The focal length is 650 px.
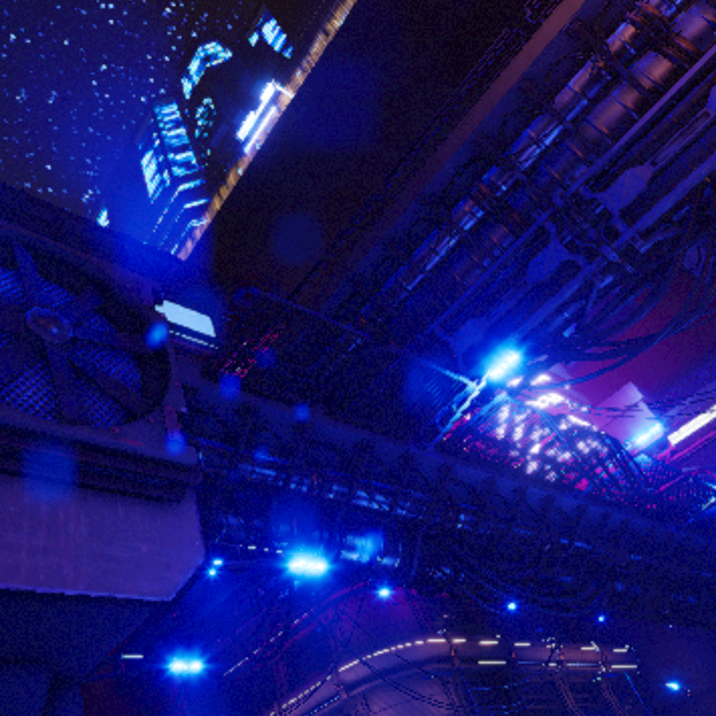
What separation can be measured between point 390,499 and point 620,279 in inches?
309

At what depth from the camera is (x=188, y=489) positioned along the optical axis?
9.38 meters

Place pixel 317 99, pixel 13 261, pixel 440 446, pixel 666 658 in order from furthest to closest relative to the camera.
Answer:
pixel 317 99 > pixel 666 658 > pixel 440 446 > pixel 13 261

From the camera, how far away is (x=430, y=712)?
97.5 ft

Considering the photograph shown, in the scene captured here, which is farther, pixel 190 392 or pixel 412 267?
pixel 412 267

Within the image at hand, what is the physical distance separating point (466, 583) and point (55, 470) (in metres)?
14.6

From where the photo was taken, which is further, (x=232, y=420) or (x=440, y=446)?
(x=440, y=446)

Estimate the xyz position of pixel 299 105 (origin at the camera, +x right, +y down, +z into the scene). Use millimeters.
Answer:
(-7577, -28977, 78755)

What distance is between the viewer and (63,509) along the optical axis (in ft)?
24.8

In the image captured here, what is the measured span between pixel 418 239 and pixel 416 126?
59.4 metres

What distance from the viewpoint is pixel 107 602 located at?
23.7 ft

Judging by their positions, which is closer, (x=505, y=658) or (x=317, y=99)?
(x=505, y=658)

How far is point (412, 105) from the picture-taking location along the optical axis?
242 feet

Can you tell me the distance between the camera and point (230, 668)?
37124mm

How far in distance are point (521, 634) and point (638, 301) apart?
36.7 m

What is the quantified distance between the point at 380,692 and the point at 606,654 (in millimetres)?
18478

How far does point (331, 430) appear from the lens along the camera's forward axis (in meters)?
14.7

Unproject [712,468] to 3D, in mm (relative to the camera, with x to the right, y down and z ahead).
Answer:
(22791, 7684, 46704)

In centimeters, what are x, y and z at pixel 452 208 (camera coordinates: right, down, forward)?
(253, -420, 2006)

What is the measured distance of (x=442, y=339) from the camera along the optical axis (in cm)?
1949

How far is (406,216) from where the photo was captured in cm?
1954

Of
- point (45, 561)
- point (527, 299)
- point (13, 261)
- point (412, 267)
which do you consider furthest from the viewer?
point (412, 267)

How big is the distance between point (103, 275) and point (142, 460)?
12.2 feet
